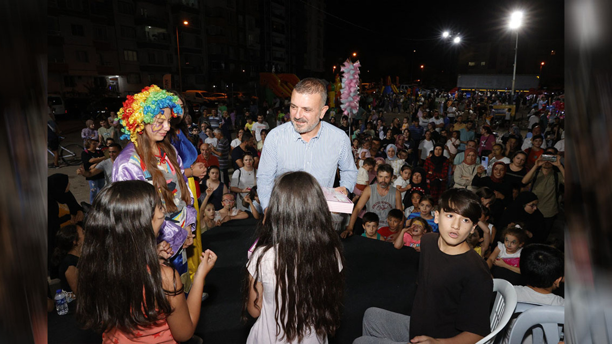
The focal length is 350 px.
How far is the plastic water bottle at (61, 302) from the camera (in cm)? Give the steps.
Edges: (59, 289), (62, 315)
Physical span ≈ 20.5 cm
Span in the image = √((62 − 59)² + (315 − 289)²) = 26 px
Depth = focal length × physical span / span in the image = 350 × 20.5 / 26 = 276.0 cm
